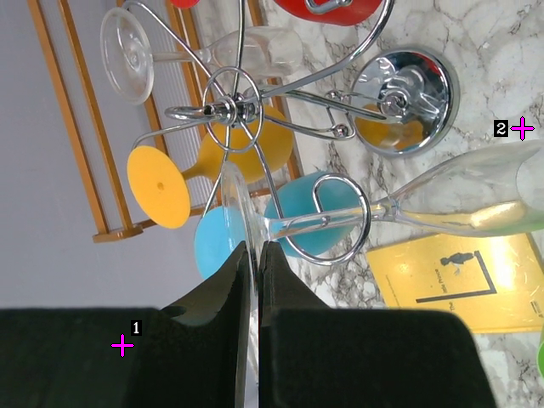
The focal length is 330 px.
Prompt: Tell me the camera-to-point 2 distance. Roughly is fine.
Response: 38 centimetres.

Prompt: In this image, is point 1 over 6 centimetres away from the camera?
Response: No.

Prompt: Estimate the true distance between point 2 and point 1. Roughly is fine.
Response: 47 centimetres.

